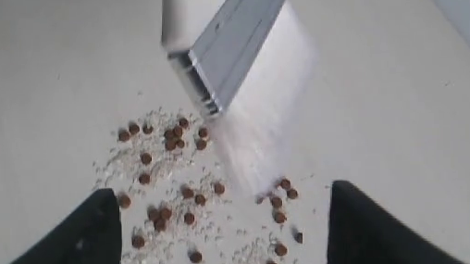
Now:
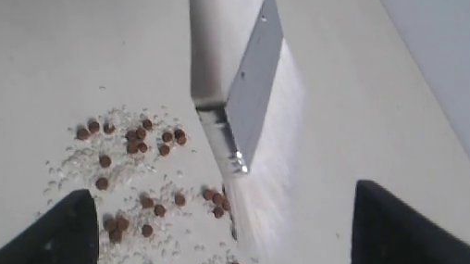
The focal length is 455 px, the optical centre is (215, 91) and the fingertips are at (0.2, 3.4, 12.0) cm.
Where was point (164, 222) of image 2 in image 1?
[205, 210]
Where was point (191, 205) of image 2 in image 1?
[230, 193]
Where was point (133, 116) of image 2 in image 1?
[170, 116]
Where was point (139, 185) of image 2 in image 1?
[179, 178]
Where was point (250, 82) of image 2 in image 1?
[226, 33]
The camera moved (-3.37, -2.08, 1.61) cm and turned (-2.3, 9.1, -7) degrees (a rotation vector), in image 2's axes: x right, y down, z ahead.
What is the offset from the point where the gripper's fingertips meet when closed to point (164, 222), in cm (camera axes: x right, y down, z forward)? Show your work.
Same point in image 1: (205, 210)
Lens distortion: small
Corrected for the turn = (205, 210) rotated by (2.3, -9.1, 7) degrees = (119, 186)
Shift in x = 119 - 164 = -45 px
Pixels from centre = 119 - 215 = -96 px
Depth = (focal length * move right - pixels from centre * move ahead) / shift = (455 * (-3.37) - (-96) * 1.61) / (-45) = (-1533.35 - (-154.56)) / (-45) = -1378.79 / (-45) = 30.6 cm
Right of the camera = (x - centre x) * depth / focal length = (164 - 215) * 30.6 / 455 = -3.4 cm
Down from the camera = (y - centre y) * depth / focal length = (222 - 91) * 30.6 / 455 = 8.8 cm
From the fingertips = (right, down, depth) - fingertips = (-3.4, 8.8, 30.6) - (0.2, 3.4, 12.0) = (-3.6, 5.4, 18.6) cm
Between the fingers? no
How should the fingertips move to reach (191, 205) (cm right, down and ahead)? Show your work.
Same point in image 1: (230, 193)
Lens distortion: small
Corrected for the turn = (230, 193) rotated by (2.3, -9.1, 7) degrees = (146, 172)
Shift in x = 146 - 191 = -45 px
Pixels from centre = 146 - 215 = -69 px
Depth = (focal length * move right - pixels from centre * move ahead) / shift = (455 * (-3.37) - (-69) * 1.61) / (-45) = (-1533.35 - (-111.09)) / (-45) = -1422.26 / (-45) = 31.6 cm
Right of the camera = (x - centre x) * depth / focal length = (191 - 215) * 31.6 / 455 = -1.7 cm
Down from the camera = (y - centre y) * depth / focal length = (205 - 91) * 31.6 / 455 = 7.9 cm
From the fingertips = (right, down, depth) - fingertips = (-1.7, 7.9, 31.6) - (0.2, 3.4, 12.0) = (-1.9, 4.5, 19.6) cm
Between the fingers? no
